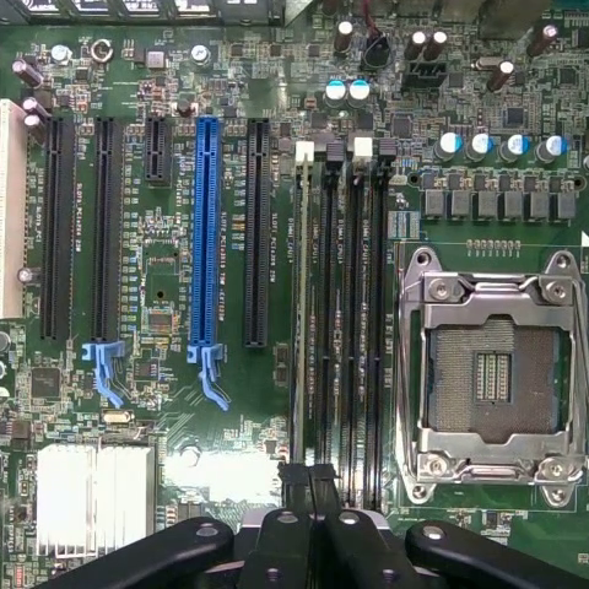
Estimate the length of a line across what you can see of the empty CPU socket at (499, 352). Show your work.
Real size ≈ 8.2 cm
Opposite edges: (497, 481), (501, 274)
Size in the image = √((501 - 497)² + (481 - 274)²) = 207 px
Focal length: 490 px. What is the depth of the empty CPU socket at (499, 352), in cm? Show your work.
Depth = focal length × real size / size in the image = 490 × 8.2 / 207 = 19.4 cm
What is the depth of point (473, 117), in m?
0.195
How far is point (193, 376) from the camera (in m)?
0.197
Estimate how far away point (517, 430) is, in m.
0.191
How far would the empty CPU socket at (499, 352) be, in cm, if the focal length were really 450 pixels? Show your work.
Depth = focal length × real size / size in the image = 450 × 8.2 / 207 = 17.8 cm
